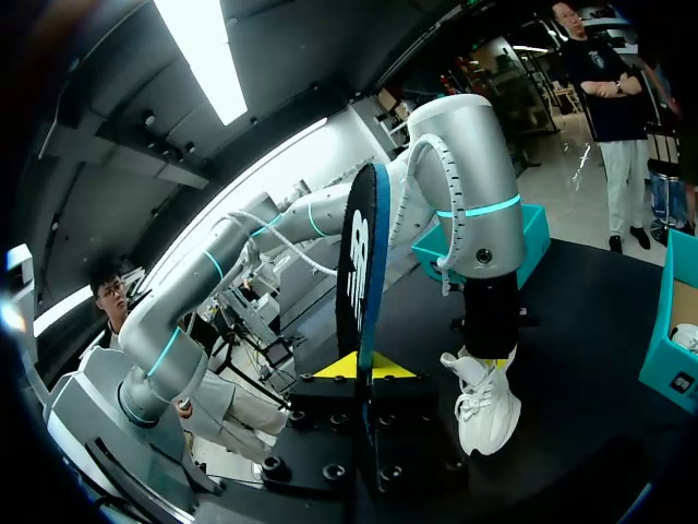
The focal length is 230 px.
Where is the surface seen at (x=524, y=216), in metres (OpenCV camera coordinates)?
(0.498, -0.165, 0.588)

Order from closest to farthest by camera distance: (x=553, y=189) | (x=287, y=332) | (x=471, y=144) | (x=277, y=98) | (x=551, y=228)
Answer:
(x=471, y=144)
(x=287, y=332)
(x=551, y=228)
(x=553, y=189)
(x=277, y=98)

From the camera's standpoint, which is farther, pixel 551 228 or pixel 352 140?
pixel 352 140

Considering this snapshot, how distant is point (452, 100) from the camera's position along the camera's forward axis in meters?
0.164

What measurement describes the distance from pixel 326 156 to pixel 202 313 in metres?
4.579

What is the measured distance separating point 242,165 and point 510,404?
5128mm

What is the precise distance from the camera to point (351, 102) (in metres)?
4.129

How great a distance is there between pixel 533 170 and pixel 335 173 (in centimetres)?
372.0

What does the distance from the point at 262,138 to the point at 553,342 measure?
5.196m

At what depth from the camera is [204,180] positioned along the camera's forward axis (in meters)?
3.497

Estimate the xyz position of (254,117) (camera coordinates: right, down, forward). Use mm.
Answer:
(-2219, -3006, 3429)

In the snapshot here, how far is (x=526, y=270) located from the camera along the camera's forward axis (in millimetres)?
518

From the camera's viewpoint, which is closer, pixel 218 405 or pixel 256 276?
pixel 218 405

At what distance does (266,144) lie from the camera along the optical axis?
3919 millimetres

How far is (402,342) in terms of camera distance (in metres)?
0.662

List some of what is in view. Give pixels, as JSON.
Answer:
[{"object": "insole", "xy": [357, 274]}]

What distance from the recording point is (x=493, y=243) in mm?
202

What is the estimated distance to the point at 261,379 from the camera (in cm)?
182.5
